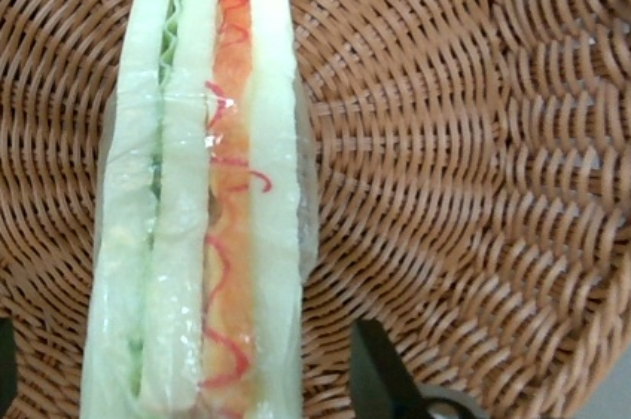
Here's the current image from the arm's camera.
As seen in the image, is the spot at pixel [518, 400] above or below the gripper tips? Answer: The spot at pixel [518, 400] appears below the gripper tips in the image.
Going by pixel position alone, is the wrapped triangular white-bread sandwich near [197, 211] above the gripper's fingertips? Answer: Yes.
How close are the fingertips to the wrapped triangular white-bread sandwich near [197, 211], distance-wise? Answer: 4.5 centimetres in a straight line.
